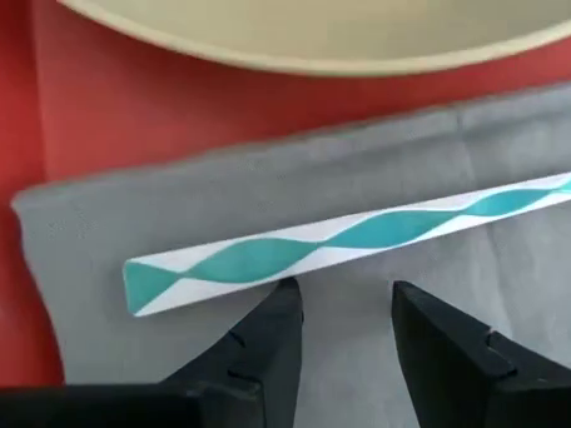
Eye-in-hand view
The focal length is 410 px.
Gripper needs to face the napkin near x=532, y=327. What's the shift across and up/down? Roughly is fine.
50 mm right, then 10 mm down
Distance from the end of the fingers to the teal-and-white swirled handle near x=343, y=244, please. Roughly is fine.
About 14 mm
